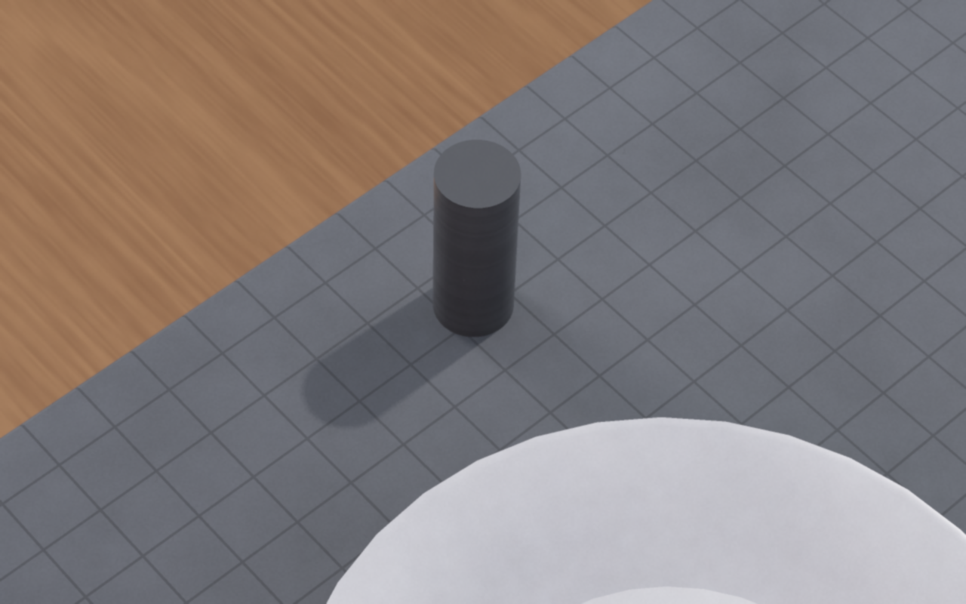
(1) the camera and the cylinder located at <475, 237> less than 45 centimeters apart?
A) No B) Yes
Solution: A
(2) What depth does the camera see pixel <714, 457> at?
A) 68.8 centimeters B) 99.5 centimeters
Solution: A
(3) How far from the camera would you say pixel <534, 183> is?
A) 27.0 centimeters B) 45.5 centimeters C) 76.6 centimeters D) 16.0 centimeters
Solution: C
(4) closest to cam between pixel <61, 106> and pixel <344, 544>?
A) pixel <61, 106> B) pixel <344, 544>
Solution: B
